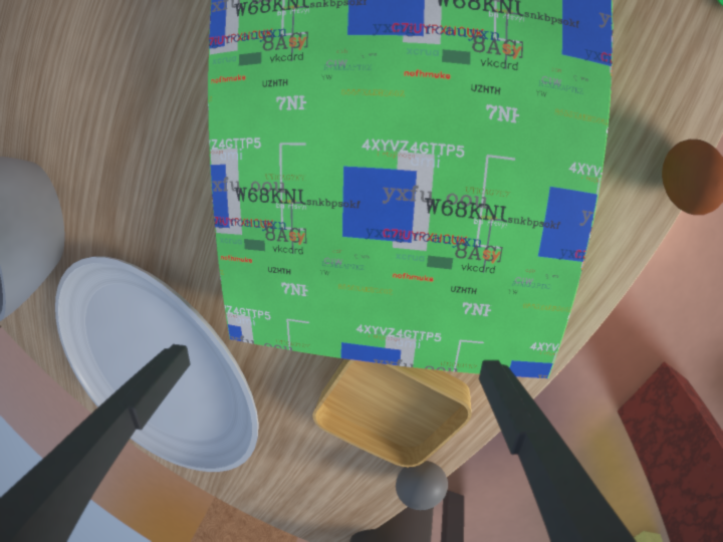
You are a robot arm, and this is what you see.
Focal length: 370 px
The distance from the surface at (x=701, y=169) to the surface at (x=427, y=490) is 0.257 m.
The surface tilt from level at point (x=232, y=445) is 25 deg.
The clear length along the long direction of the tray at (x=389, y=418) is 0.082 m.
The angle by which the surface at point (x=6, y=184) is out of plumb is 10 deg.
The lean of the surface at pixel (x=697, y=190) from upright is 52 deg.
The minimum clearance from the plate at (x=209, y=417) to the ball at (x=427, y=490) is 0.110 m.
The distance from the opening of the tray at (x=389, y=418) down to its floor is 0.018 m.
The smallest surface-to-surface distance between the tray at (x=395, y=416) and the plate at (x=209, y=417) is 0.043 m.
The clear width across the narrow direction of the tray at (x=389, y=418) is 0.074 m.
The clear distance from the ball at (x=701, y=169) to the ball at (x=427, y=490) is 0.231 m.
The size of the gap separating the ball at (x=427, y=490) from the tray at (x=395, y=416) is 0.005 m.
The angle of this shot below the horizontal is 65 deg.
